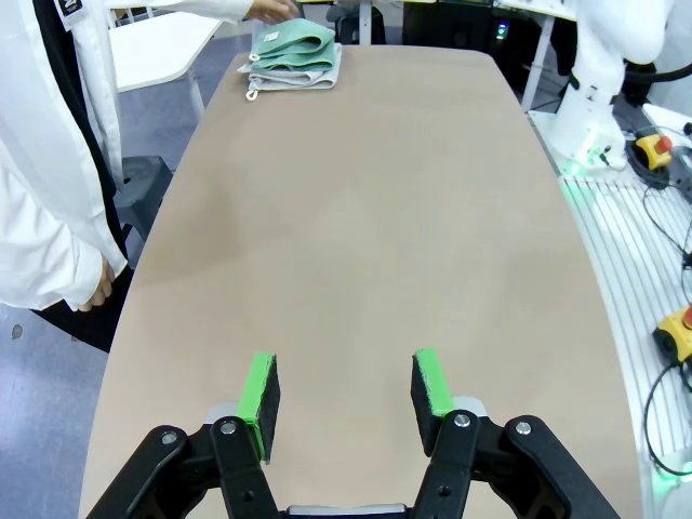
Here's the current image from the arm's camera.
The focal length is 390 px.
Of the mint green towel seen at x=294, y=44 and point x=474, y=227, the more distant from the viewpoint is the mint green towel seen at x=294, y=44.
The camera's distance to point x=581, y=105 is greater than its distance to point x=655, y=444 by 9.6 in.
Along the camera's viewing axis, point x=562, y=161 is 29.8 in out.
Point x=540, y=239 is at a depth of 18.8 in.
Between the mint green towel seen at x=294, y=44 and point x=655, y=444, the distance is 37.6 in.
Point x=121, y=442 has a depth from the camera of 13.3 in.
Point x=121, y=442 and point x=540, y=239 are 22.0 in apart.
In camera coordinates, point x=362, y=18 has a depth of 60.2 in.
